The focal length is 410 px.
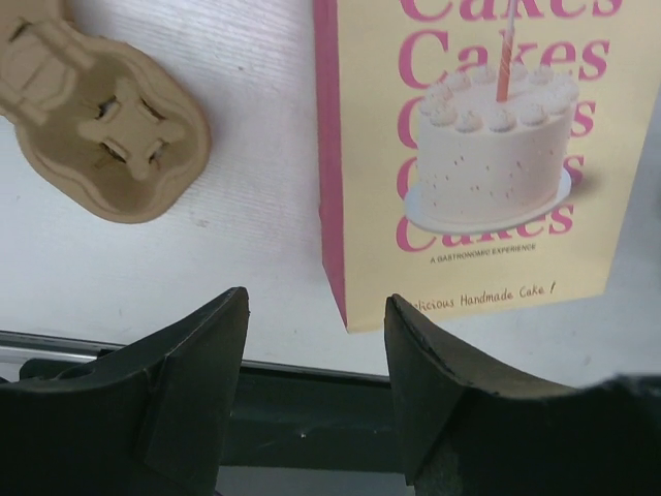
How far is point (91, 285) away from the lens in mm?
359

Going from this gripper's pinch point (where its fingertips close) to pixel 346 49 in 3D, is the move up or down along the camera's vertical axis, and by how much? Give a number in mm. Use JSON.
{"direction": "up", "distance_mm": 124}

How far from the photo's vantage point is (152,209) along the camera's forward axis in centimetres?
28.3

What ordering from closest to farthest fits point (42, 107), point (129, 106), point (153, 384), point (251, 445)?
point (153, 384) < point (42, 107) < point (129, 106) < point (251, 445)

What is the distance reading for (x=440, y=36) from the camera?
22.3 cm

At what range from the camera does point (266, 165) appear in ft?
1.124

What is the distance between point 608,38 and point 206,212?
1.013 ft

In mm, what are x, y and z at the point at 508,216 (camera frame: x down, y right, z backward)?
(-25, 124, -278)

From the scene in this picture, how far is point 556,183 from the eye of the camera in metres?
0.274

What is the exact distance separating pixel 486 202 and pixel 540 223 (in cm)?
4.8

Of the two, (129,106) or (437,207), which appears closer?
(437,207)

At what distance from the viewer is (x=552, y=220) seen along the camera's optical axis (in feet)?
0.937

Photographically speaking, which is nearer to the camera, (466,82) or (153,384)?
(153,384)

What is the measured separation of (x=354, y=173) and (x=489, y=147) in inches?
3.49

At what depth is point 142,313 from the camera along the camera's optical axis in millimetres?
378

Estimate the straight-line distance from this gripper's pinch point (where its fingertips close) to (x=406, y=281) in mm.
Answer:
145

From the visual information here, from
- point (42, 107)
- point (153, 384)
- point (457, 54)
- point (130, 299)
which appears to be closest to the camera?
point (153, 384)

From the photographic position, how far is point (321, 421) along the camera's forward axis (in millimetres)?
466

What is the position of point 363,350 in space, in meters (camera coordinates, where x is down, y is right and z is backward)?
(0.106, 0.038, -0.440)

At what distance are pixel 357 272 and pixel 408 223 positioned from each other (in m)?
0.046

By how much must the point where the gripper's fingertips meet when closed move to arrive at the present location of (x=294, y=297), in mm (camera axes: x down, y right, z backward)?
(26, -28, -249)

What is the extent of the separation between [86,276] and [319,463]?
344 mm

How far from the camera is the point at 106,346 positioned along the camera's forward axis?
385 millimetres

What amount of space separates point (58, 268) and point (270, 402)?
0.808 feet

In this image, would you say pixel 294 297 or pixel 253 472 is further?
pixel 253 472

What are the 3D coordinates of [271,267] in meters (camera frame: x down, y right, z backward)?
(0.013, -0.054, -0.381)

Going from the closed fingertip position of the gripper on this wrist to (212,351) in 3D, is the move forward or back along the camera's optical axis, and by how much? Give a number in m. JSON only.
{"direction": "back", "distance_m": 0.042}
